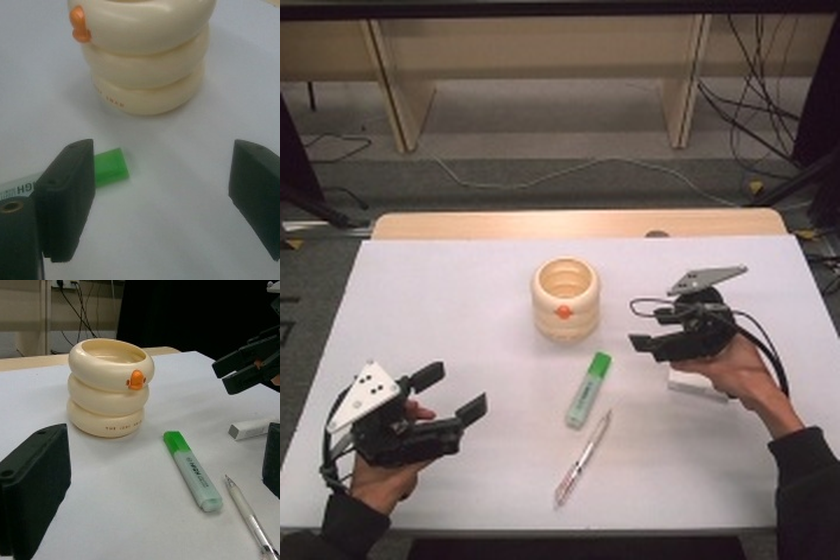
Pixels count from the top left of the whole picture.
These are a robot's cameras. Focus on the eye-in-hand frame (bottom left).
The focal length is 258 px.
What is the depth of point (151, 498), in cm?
25.9
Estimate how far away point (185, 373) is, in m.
0.575
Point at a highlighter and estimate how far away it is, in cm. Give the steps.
Location: (192, 469)
Edge pixels: (183, 477), (200, 466)
Size in the image = √((200 − 183)² + (477 − 466)²) = 20 px
True size ≈ 2.3 cm
Distance = focal length × true size ÷ size in the image = 258 × 2.3 ÷ 20 = 29.7 cm
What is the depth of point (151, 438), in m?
0.345
